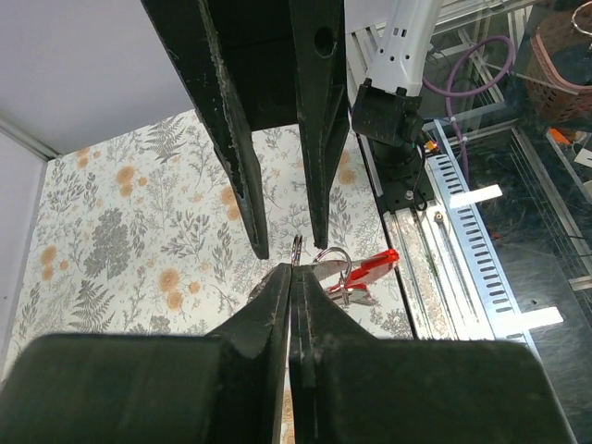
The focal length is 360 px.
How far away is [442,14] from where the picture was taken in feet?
2.226

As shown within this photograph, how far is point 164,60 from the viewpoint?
0.718m

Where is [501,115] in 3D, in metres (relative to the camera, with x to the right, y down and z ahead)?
(0.321, -0.176, 0.561)

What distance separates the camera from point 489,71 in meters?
0.603

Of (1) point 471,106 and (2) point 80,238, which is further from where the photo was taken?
(2) point 80,238

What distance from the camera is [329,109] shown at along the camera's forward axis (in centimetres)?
15.8

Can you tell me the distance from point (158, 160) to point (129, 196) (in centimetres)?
9.4

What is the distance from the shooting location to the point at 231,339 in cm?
7.3

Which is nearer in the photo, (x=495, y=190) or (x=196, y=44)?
(x=196, y=44)

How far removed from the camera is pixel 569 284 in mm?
439

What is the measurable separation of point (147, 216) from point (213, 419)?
70.9 cm

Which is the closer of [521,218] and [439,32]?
[521,218]

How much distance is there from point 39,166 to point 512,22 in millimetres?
1044

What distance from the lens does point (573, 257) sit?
17.72 inches

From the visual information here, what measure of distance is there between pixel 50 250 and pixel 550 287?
864mm

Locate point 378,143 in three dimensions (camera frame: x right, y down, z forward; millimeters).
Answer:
(120, -124, 537)

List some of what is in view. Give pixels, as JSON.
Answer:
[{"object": "keyring", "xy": [298, 247]}, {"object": "red tag", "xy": [372, 266]}]

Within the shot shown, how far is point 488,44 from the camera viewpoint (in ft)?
2.040
